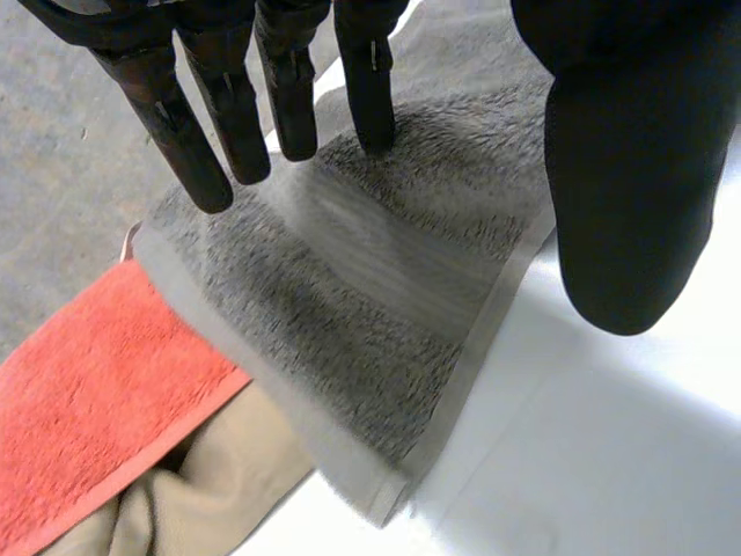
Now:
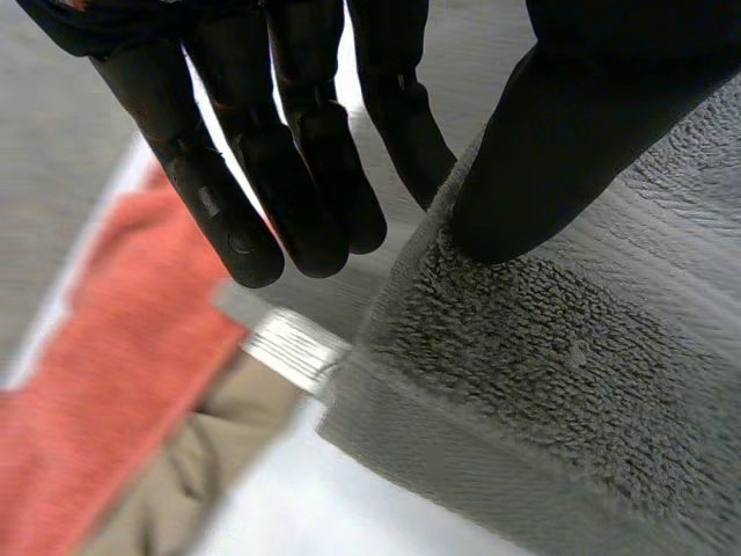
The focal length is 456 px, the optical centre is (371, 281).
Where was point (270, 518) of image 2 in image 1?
out of view
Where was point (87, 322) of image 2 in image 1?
[72, 316]
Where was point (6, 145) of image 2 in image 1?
[117, 143]
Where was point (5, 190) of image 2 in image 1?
[104, 185]
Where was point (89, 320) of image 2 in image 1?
[75, 314]
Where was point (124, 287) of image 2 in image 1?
[128, 283]
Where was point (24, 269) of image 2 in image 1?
[100, 265]
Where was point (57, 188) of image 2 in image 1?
[152, 192]
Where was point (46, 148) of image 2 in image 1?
[153, 153]
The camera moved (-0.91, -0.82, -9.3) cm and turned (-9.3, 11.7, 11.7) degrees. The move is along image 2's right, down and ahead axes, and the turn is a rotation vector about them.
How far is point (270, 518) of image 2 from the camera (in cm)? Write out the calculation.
Same point in image 1: out of view, so can't triangulate
Depth by eye ≈ 25.0 cm
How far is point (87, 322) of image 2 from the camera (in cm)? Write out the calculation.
Same point in image 1: (72, 316)
Lens distortion: small
Corrected for the turn = (72, 316) rotated by (9.3, -11.7, -11.7) degrees = (-70, 322)
Disparity in x = -70 - 87 = -157 px
Pixels from centre = -70 - 371 = -441 px
Depth = (focal length · move right - pixels from centre · move ahead) / disparity = (456 · (-0.91) - (-441) · (-9.3)) / (-157) = (-414.96 - 4101.3) / (-157) = -4516.26 / (-157) = 28.8 cm
